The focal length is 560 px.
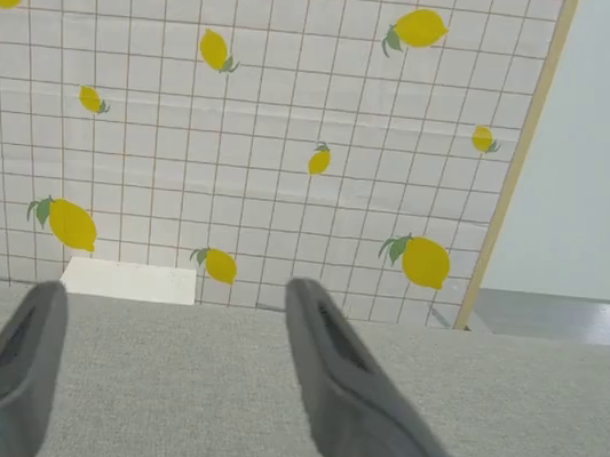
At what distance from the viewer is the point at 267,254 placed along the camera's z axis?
963mm

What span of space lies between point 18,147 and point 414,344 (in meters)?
0.688

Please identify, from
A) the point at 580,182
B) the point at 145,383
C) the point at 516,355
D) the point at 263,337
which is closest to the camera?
the point at 145,383

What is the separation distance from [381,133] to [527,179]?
15.88 inches

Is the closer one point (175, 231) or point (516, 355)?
point (516, 355)

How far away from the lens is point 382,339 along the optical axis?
1.472 feet

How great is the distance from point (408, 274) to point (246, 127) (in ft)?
1.230

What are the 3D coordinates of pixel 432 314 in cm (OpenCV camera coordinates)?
(21.0, 14.9, 104.0)

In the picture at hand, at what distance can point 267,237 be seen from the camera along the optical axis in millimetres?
952

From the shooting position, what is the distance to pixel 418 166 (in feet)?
3.096

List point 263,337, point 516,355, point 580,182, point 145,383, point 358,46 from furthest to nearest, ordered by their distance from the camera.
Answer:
point 580,182 → point 358,46 → point 516,355 → point 263,337 → point 145,383

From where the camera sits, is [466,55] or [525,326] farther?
[525,326]

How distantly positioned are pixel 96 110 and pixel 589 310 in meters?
1.097

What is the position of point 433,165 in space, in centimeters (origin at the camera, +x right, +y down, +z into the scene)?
(18.8, -9.7, 94.6)

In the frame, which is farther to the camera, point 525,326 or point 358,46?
point 525,326

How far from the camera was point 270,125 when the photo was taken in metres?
0.882

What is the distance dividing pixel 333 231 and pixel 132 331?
61.2cm

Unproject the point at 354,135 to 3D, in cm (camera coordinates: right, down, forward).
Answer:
(6.9, -14.2, 90.9)

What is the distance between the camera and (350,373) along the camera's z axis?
0.087 meters

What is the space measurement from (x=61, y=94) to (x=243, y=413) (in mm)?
671

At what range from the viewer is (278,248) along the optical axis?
0.963m

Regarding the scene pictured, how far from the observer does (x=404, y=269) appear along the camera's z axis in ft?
3.310

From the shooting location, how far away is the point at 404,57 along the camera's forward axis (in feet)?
2.882
